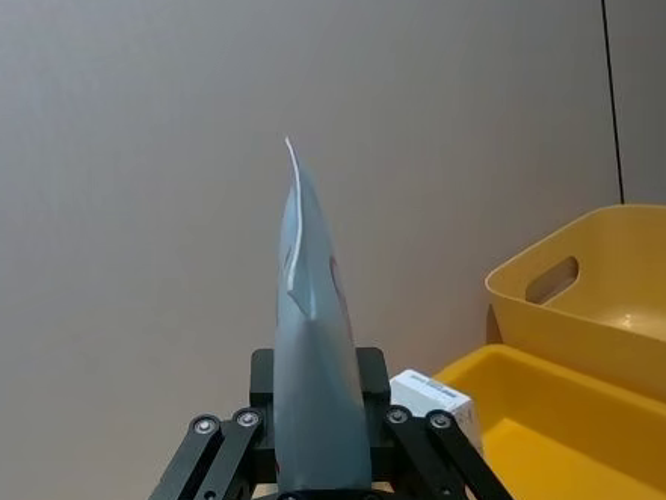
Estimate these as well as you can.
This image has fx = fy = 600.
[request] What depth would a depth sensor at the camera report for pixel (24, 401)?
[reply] Estimated at 33.8 cm.
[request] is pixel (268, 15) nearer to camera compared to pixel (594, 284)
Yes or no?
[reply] Yes.
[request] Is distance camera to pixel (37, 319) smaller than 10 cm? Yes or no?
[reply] No.
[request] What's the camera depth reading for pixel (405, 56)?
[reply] About 44.3 cm.
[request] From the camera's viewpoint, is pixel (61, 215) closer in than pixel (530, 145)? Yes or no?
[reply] Yes.
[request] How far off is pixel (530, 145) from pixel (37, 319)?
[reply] 41.8 cm
